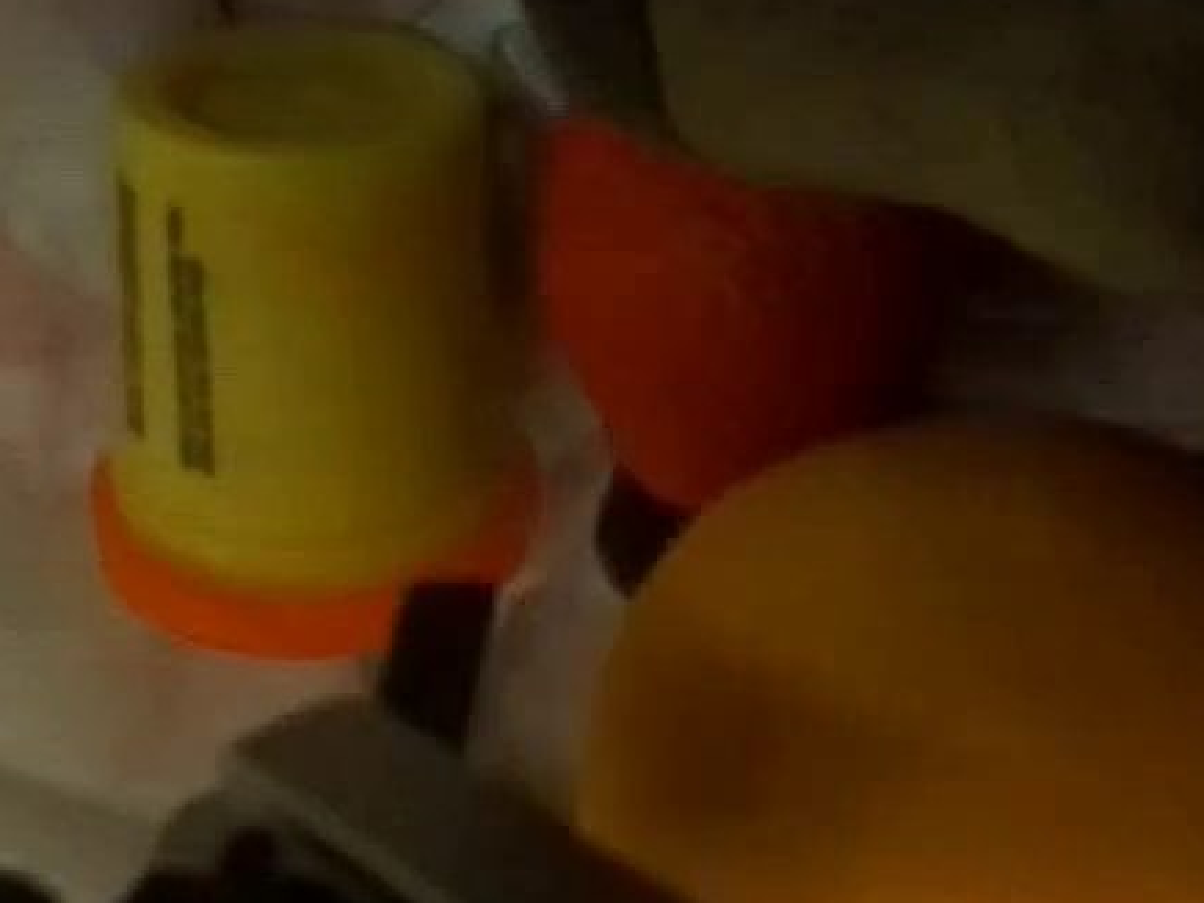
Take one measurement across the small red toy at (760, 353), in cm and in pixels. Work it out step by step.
Actual span ≈ 4.2 cm
Edge pixels: (543, 292), (931, 401)
Span in pixels = √((931 - 543)² + (401 - 292)²) = 403 px
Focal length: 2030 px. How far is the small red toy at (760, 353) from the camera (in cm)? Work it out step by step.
Depth = focal length · actual span / span in pixels = 2030 · 4.2 / 403 = 21.2 cm
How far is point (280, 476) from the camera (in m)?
0.223
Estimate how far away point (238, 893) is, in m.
0.109
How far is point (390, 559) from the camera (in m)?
0.231
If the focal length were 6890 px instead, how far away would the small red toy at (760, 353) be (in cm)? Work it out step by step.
Depth = focal length · actual span / span in pixels = 6890 · 4.2 / 403 = 71.8 cm
